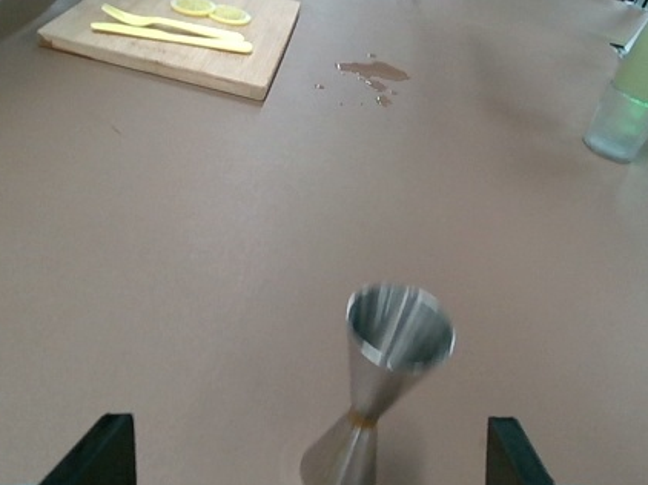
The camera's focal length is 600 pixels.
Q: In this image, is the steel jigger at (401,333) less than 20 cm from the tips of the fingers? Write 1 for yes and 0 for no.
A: 1
